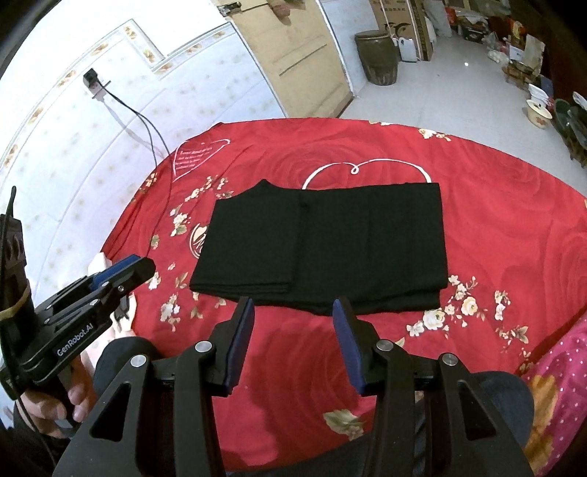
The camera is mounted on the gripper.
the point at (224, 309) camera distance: 35.0 centimeters
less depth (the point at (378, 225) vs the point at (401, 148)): The point at (378, 225)
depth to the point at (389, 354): 7.0 centimeters
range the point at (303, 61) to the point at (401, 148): 111.8 centimeters
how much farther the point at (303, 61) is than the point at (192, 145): 32.1 centimeters
